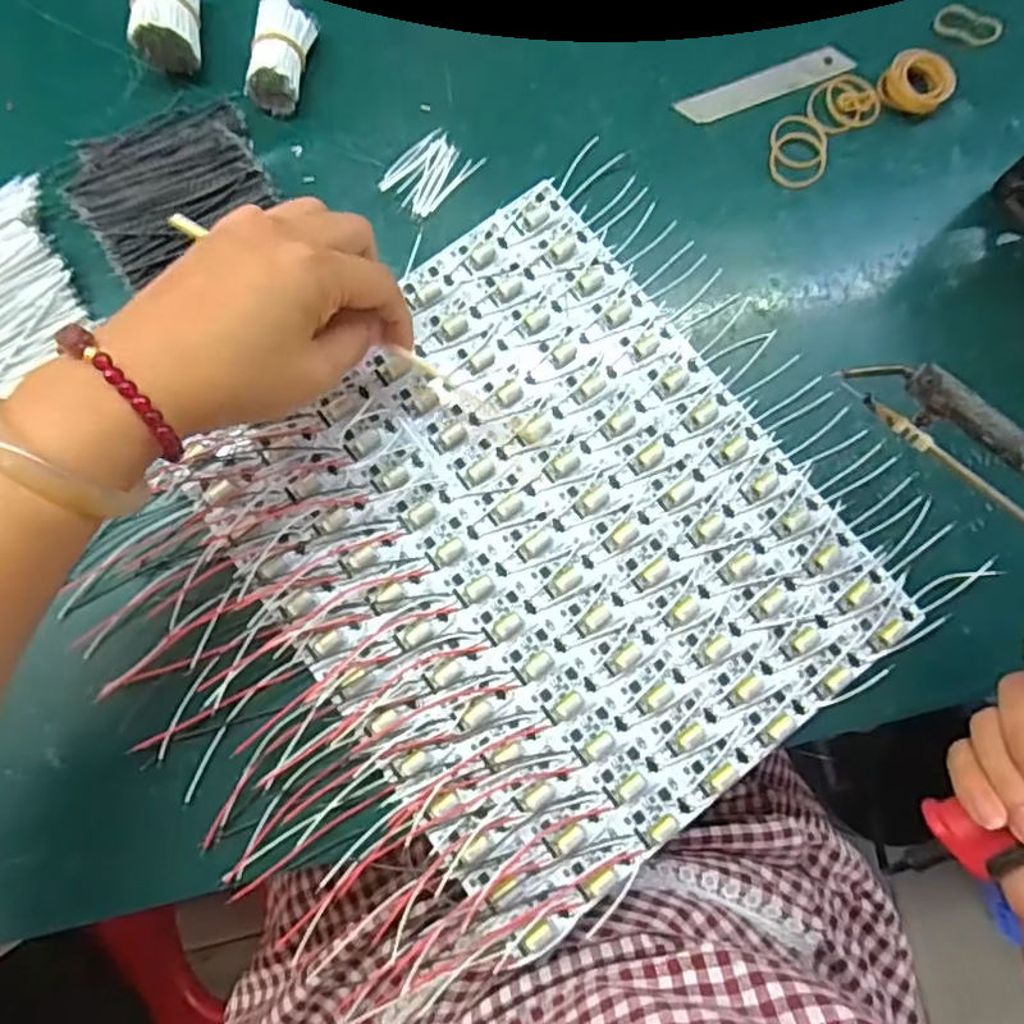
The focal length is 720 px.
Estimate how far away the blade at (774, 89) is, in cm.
39.4
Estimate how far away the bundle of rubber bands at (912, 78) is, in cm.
39.0
